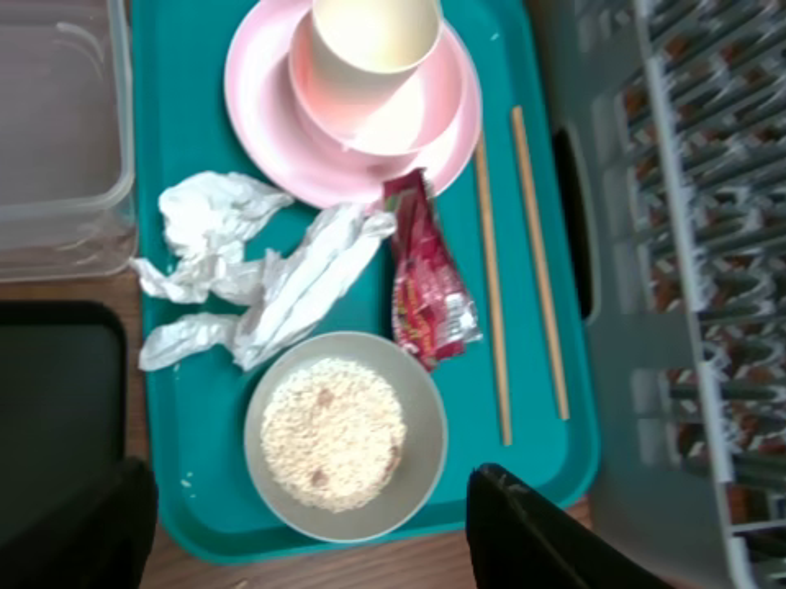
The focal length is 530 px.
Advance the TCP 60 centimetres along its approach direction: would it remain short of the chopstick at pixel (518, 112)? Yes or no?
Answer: no
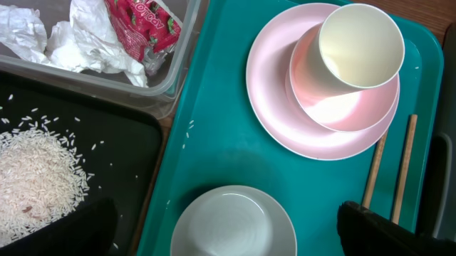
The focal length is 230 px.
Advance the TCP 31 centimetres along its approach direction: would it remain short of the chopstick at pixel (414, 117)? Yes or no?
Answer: no
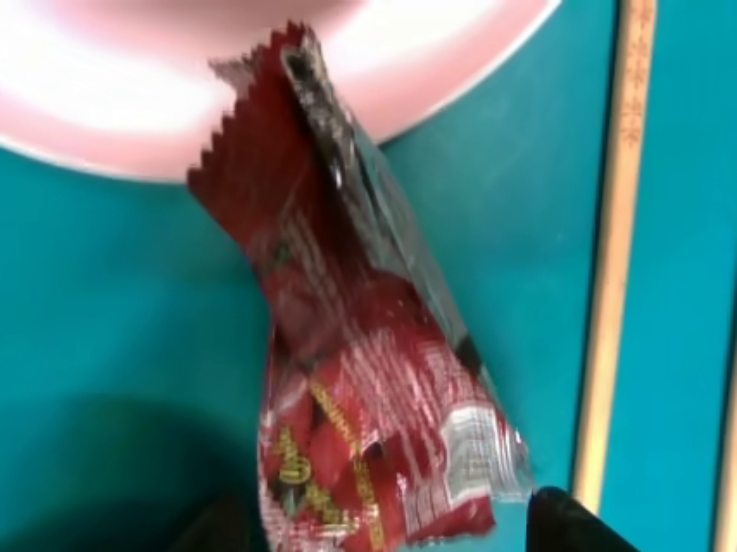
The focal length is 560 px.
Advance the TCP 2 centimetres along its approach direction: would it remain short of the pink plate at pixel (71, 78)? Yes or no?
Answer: yes
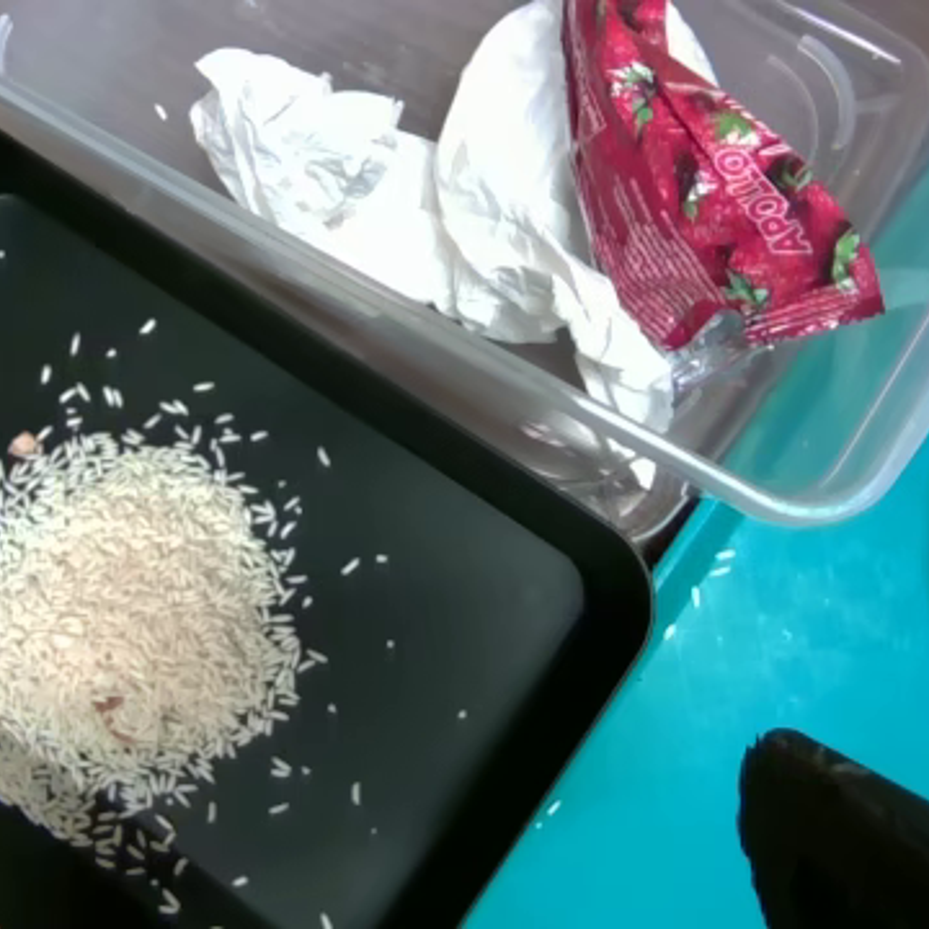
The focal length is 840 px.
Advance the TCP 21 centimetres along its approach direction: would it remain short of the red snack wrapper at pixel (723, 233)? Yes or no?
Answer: no
